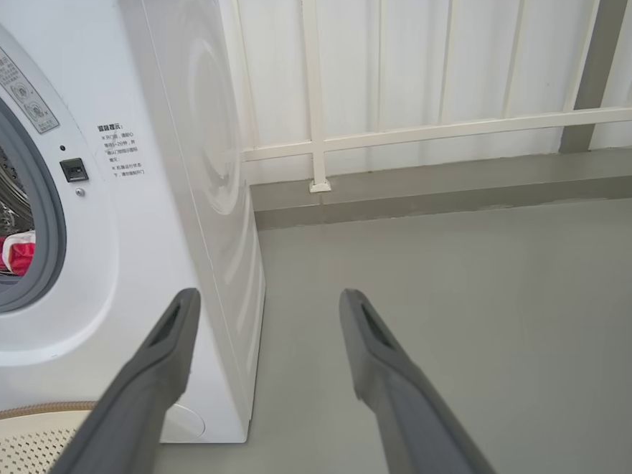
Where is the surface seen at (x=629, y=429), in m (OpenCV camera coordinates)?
(0.461, 0.283, 0.548)

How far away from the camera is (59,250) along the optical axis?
1.164 ft

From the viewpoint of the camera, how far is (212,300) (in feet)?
1.327

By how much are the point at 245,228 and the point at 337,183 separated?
2.353 feet

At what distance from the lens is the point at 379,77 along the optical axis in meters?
1.225

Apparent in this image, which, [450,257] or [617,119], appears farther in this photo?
[617,119]

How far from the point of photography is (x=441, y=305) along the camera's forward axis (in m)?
0.817

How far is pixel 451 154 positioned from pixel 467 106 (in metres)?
0.190

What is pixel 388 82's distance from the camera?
4.075ft

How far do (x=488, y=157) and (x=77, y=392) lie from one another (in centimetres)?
148.6

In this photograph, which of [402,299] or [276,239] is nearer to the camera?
[402,299]

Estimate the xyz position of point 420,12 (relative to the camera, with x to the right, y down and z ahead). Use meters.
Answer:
(0.303, -0.666, 1.162)

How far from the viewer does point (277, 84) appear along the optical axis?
1.212 metres

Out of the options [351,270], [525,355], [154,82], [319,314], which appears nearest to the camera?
[154,82]

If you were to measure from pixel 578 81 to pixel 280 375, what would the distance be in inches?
51.07

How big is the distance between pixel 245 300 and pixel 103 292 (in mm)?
272

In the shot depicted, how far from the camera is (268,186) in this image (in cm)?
135.5

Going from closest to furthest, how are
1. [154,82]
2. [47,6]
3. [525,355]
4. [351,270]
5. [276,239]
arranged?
[47,6], [154,82], [525,355], [351,270], [276,239]

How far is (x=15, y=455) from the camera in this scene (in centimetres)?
44.4

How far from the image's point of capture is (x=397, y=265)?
968 millimetres

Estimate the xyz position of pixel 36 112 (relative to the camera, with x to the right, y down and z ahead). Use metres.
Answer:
(-0.252, -0.115, 0.289)

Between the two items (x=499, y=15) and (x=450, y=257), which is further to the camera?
(x=499, y=15)

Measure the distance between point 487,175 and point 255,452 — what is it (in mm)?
1147
